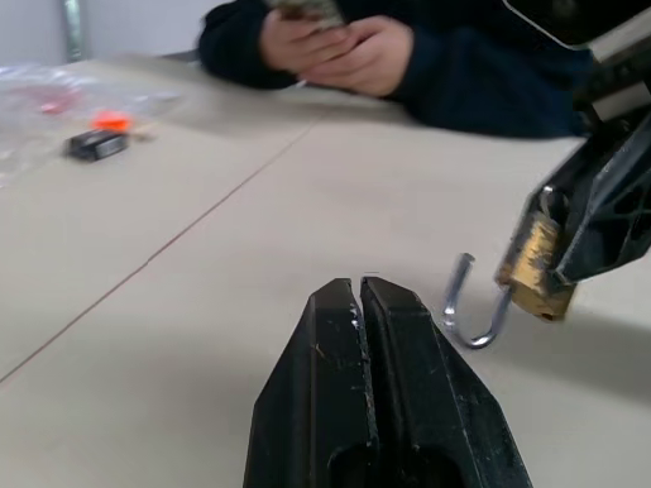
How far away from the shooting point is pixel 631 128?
17.1 cm

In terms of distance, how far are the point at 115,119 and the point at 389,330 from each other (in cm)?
54.3

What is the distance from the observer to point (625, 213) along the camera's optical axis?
0.138 metres

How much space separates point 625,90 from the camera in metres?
0.169

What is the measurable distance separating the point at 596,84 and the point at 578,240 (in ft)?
0.250

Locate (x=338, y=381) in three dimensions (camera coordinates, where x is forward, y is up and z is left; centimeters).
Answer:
(6.5, -1.8, -0.2)

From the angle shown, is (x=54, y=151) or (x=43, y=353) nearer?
(x=43, y=353)

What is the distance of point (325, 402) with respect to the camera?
61 mm

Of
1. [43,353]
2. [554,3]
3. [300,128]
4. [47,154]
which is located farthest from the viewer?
[300,128]

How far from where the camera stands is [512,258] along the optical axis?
139 mm

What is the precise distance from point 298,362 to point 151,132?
53.0cm

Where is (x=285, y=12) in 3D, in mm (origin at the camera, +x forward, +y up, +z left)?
(550, 255, 44)

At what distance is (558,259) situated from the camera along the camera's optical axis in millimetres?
131

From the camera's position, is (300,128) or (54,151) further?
(300,128)

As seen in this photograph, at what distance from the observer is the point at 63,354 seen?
0.783 ft

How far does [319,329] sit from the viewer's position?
0.241ft

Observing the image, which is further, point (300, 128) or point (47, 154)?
point (300, 128)

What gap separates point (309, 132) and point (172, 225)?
0.940 ft

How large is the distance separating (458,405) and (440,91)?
623 millimetres

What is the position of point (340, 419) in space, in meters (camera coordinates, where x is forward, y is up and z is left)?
(0.060, -0.021, -0.002)

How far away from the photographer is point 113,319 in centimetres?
26.6

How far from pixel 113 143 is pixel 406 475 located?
48.9 cm

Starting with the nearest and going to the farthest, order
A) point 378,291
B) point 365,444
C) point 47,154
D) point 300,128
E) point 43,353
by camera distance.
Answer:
point 365,444 < point 378,291 < point 43,353 < point 47,154 < point 300,128
